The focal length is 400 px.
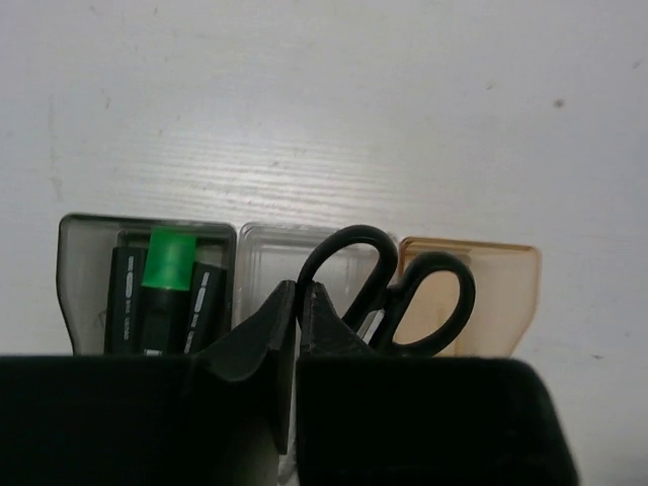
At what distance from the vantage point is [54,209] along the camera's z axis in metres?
0.239

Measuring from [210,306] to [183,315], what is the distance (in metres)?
0.017

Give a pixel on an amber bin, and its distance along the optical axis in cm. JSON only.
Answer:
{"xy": [506, 285], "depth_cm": 28.1}

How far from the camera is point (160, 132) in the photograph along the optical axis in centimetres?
24.8

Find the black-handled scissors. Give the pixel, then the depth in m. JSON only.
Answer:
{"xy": [349, 235], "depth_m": 0.139}

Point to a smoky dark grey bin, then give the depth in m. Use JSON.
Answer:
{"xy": [70, 273], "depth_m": 0.186}

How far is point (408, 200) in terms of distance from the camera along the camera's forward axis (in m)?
0.271

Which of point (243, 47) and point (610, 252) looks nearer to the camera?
point (243, 47)

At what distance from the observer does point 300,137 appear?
26.0 cm

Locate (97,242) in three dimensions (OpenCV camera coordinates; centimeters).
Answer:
(-12.2, -0.2, 22.1)

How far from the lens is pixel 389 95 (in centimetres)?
26.8

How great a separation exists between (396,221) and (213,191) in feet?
0.401

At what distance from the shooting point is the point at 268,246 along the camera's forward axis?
0.257 metres

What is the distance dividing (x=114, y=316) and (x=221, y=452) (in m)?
0.210

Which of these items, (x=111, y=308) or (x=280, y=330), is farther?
(x=111, y=308)

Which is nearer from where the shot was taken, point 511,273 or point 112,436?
point 112,436

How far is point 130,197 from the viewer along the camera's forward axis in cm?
24.5

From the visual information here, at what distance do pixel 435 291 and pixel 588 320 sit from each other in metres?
0.122

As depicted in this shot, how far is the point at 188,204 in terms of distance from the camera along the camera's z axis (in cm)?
25.0

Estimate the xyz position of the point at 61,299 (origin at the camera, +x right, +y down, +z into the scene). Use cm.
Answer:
(-11.8, 2.4, 18.2)

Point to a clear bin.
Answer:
(267, 252)

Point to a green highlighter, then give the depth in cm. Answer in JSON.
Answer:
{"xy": [169, 261], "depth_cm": 22.0}
